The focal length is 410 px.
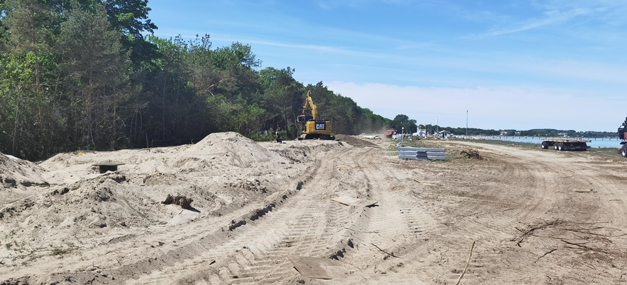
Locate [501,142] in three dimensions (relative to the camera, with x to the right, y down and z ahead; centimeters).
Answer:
(3123, 0, 6831)

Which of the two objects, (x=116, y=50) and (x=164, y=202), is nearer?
(x=164, y=202)

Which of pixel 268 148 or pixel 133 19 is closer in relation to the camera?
pixel 268 148

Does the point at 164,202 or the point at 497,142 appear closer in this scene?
the point at 164,202

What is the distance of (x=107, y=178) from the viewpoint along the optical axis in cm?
951

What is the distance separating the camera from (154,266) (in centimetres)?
545

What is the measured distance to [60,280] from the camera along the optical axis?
463cm

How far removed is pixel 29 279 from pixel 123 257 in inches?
47.2

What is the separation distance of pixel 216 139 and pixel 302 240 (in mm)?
13891

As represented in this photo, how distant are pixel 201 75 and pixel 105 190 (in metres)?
37.3

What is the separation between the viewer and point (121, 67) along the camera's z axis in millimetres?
25578

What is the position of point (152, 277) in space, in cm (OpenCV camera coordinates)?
(-198, 167, 507)

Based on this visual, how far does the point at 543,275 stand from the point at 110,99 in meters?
25.2

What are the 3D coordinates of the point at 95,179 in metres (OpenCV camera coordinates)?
(-4.91, 0.83, 9.29)

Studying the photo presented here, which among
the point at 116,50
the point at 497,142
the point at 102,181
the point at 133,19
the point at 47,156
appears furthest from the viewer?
the point at 497,142

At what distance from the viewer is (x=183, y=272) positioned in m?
5.27

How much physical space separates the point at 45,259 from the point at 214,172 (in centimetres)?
884

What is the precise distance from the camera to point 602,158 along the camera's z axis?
29.1 metres

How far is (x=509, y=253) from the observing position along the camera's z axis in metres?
6.37

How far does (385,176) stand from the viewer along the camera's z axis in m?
17.0

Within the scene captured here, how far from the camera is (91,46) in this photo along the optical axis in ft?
76.7

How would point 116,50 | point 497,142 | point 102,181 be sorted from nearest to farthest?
1. point 102,181
2. point 116,50
3. point 497,142

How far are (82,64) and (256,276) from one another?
74.6 feet
